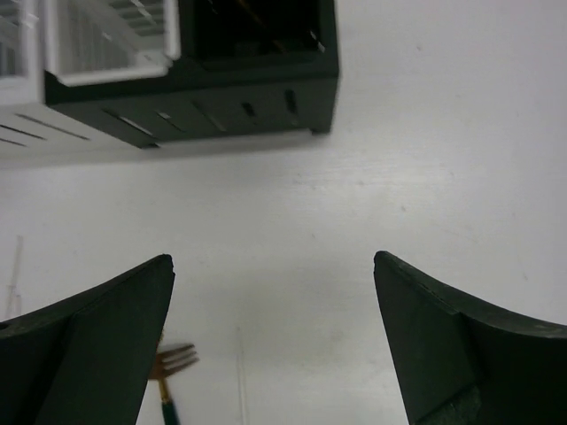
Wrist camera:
Prompt: distance camera the surface at [211, 256]
Response: That's 33.8 centimeters.

Prompt: Say the depth of the surface at [336, 259].
Response: Its depth is about 32.8 centimeters.

Prompt: From where this photo was taken, how far away is the surface at [1, 163]?
Response: It's roughly 35.9 centimeters from the lens.

